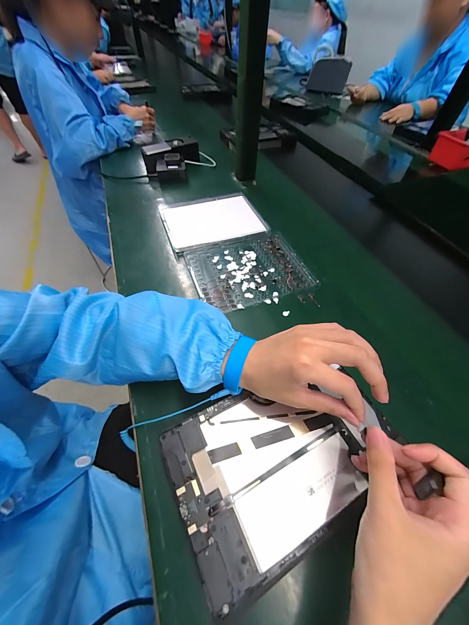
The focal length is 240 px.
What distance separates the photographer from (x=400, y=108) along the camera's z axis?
3.340 feet

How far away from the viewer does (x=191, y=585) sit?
20.9 centimetres

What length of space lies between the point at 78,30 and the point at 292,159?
72.8cm

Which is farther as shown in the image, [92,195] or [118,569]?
[92,195]

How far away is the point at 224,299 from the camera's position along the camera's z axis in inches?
16.09

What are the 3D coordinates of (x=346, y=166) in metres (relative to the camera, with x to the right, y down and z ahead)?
(0.369, -0.483, 0.780)

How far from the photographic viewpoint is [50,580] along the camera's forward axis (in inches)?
7.80

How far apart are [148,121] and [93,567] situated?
3.721 feet

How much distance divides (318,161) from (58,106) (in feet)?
2.64

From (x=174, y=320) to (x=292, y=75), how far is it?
2.24m

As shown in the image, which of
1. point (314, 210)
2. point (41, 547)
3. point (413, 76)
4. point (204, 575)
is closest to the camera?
point (204, 575)

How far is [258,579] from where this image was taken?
19.6 cm

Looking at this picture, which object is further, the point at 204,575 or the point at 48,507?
the point at 48,507

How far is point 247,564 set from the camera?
7.85 inches

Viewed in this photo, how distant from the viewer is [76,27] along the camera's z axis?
674 mm

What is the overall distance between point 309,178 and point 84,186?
0.84m

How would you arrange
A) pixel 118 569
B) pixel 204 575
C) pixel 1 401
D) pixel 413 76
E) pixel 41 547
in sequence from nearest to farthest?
1. pixel 204 575
2. pixel 41 547
3. pixel 1 401
4. pixel 118 569
5. pixel 413 76

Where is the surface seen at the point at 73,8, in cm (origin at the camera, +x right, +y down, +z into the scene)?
(-41.6, -78.5, 61.0)

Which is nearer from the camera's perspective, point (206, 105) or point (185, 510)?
point (185, 510)

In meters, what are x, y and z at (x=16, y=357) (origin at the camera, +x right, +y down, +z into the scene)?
(-0.235, 0.048, 0.255)

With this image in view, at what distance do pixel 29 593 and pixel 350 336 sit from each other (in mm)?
333

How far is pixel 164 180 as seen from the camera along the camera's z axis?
2.127ft

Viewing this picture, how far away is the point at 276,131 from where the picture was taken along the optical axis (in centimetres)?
88.3
